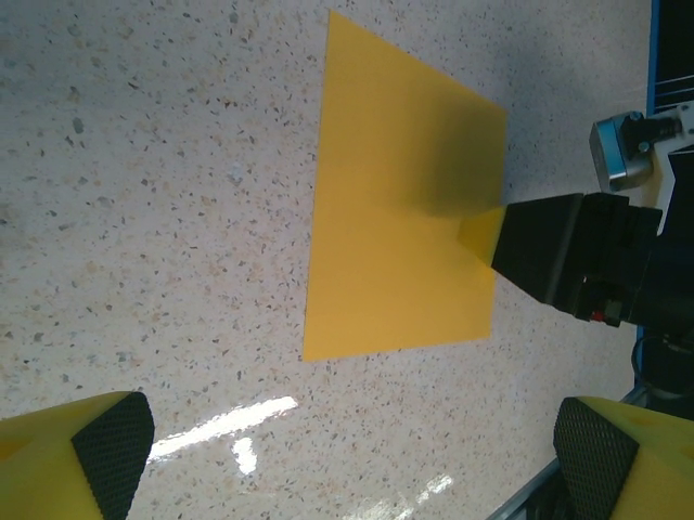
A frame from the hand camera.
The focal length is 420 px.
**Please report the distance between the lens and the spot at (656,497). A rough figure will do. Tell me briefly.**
64 mm, roughly.

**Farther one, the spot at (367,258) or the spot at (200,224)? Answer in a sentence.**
The spot at (367,258) lies farther out.

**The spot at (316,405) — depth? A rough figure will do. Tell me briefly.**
About 234 mm.

